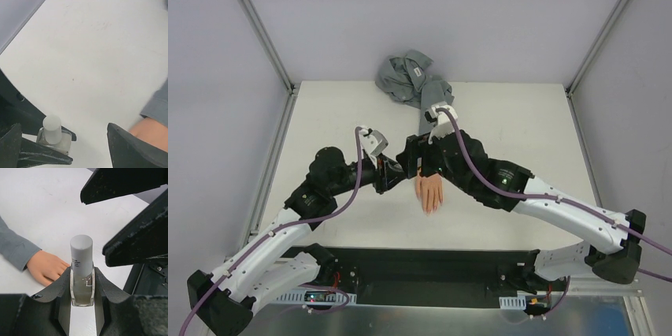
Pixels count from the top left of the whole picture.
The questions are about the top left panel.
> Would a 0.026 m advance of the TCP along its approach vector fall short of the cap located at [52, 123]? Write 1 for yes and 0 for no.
0
